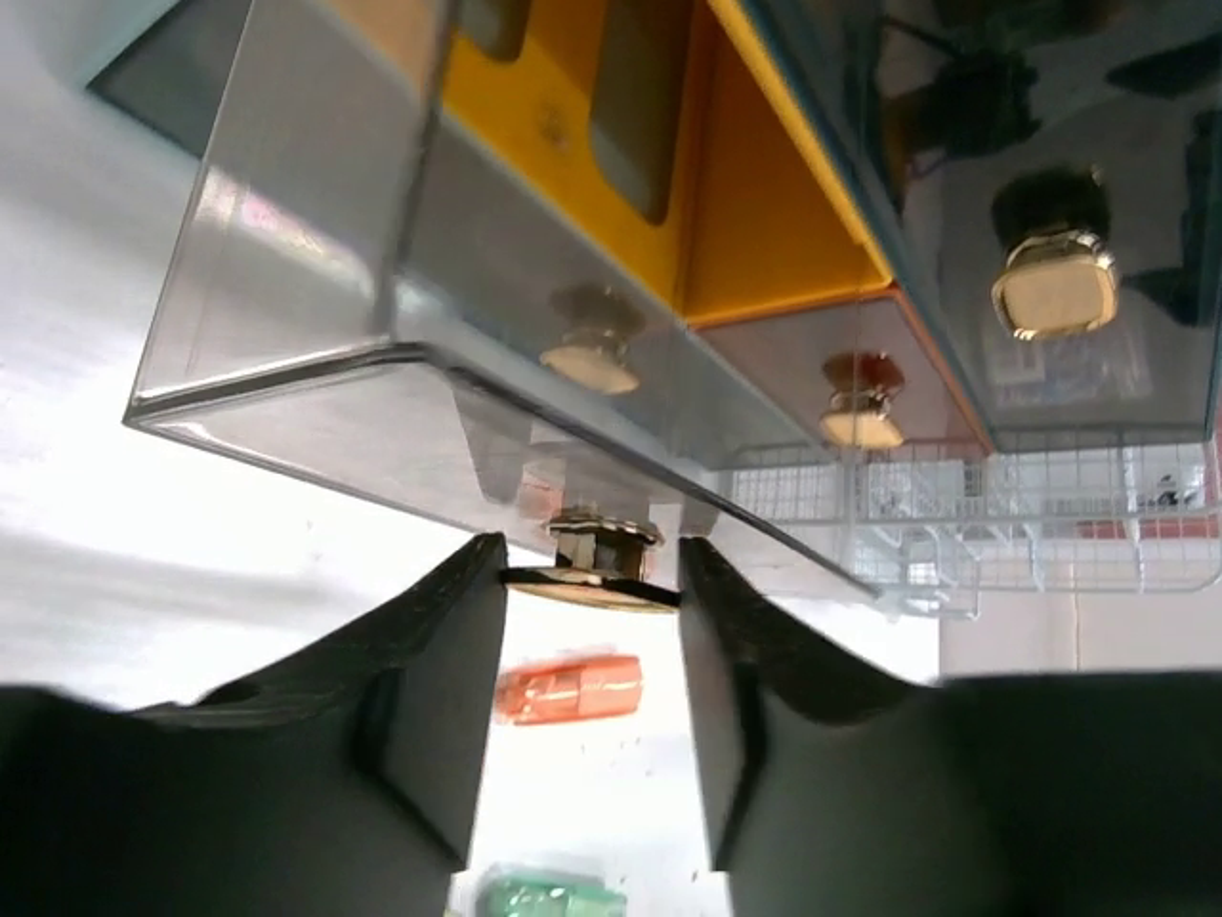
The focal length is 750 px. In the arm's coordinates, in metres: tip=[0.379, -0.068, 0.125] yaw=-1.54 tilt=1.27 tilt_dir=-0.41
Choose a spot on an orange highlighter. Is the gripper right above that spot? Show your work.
Orange highlighter: pixel (568, 688)
Going straight down, the gripper lands at: (587, 550)
Offset right in the picture ≈ 0.127 m (as if seen from straight overhead; perspective puts the point's pixel left of the landing spot)
Offset up in the picture ≈ -0.049 m
Picture right, in the arm's axes = (cos(yaw), sin(yaw)) = (cos(-1.54), sin(-1.54)) = (0.031, -1.000)
Picture up, in the arm's axes = (-sin(yaw), cos(yaw)) = (1.000, 0.031)
Move = offset right × picture right + offset up × picture up = 0.127 × (0.031, -1.000) + (-0.049) × (1.000, 0.031) = (-0.045, -0.129) m
Target = tip + move = (0.379, -0.068) + (-0.045, -0.129) = (0.334, -0.197) m
Length of the move = √((-0.045)² + (-0.129)²) = 0.137 m
Lined up (within 0.02 m)? 0.137 ≥ 0.02, so no
